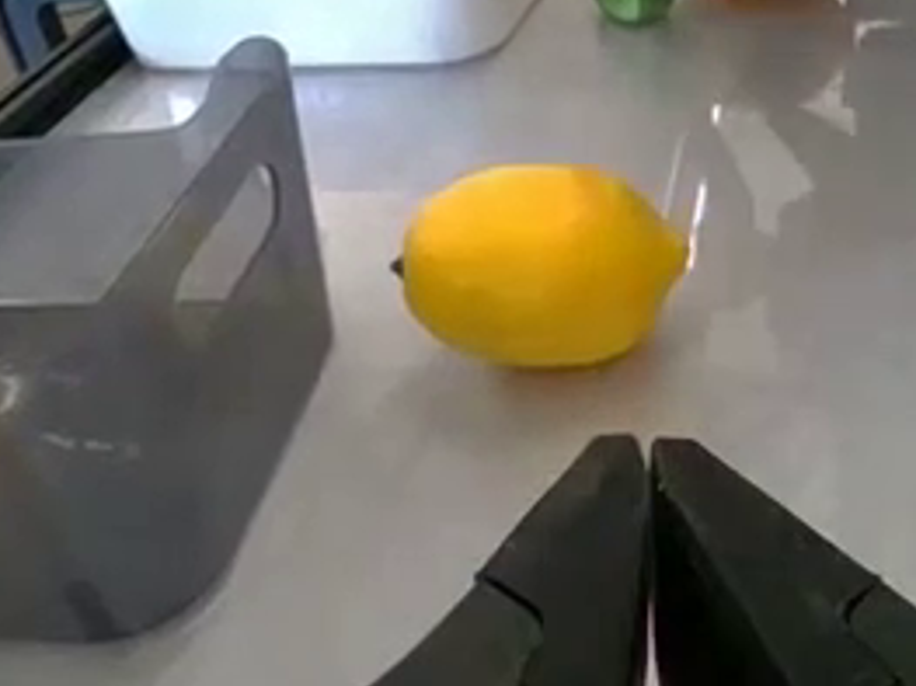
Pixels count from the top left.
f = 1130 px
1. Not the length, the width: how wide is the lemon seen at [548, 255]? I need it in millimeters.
About 49 mm
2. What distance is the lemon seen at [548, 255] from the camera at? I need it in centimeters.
About 26.3 cm
